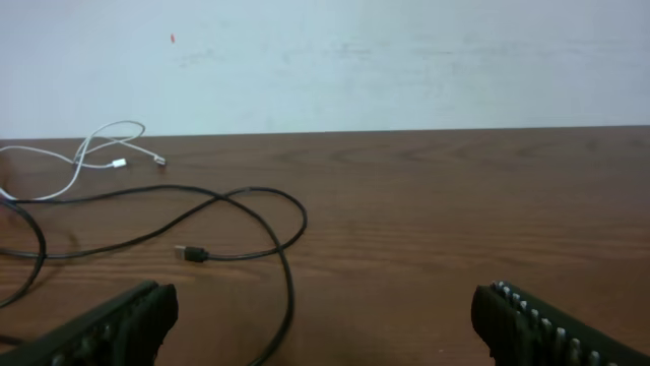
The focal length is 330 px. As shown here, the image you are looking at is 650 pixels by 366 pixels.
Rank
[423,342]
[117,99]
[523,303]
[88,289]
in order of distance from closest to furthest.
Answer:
1. [523,303]
2. [423,342]
3. [88,289]
4. [117,99]

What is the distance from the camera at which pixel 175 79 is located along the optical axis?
1.826ft

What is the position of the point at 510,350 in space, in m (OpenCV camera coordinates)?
(0.047, 0.043, 0.084)

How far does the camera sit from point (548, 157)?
1.749 ft

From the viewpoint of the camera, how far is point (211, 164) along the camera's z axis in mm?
509

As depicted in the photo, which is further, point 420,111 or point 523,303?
point 420,111

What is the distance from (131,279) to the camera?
0.314 meters

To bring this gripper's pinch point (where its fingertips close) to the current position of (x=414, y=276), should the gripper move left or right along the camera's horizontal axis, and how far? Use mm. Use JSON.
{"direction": "right", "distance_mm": 86}

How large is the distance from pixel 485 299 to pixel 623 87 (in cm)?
74.8

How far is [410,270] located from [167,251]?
252mm

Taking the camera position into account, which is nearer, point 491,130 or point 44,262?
point 44,262

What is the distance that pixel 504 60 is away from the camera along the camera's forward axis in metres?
0.569

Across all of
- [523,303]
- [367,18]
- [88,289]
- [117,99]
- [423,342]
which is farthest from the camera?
[117,99]

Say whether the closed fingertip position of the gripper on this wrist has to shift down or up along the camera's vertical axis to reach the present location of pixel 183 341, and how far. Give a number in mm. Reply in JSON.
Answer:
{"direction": "down", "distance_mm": 91}

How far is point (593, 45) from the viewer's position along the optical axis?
0.566 meters

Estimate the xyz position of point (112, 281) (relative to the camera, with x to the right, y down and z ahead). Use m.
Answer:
(-0.205, 0.093, 0.311)

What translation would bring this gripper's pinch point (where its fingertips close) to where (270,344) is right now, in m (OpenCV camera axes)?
(-0.043, 0.092, 0.162)

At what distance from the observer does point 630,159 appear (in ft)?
1.729

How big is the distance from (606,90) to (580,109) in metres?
0.051

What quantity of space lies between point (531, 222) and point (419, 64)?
316mm

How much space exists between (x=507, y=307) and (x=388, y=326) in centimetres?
20.7

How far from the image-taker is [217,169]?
1.630 feet

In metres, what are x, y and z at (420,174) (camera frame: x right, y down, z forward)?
(0.137, -0.013, 0.484)

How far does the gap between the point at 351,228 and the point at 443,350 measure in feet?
0.526

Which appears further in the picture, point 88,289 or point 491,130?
point 491,130

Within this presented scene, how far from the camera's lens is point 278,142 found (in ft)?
1.889

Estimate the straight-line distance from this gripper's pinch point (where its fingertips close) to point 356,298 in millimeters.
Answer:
215
